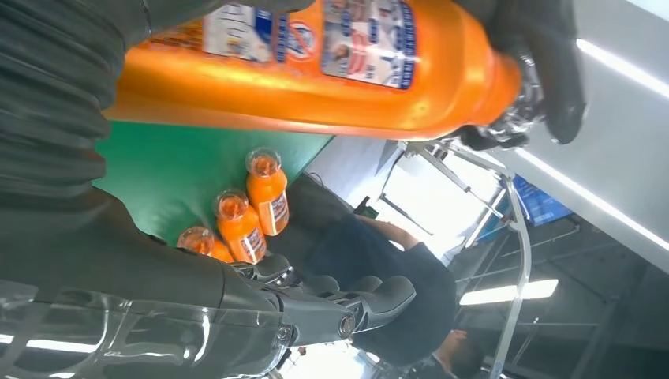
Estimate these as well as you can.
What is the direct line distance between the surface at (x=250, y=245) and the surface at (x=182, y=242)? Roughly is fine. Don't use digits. Twelve centimetres
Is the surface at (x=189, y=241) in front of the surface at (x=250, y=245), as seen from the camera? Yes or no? Yes
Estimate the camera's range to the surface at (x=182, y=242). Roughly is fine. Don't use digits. Forty-nine centimetres
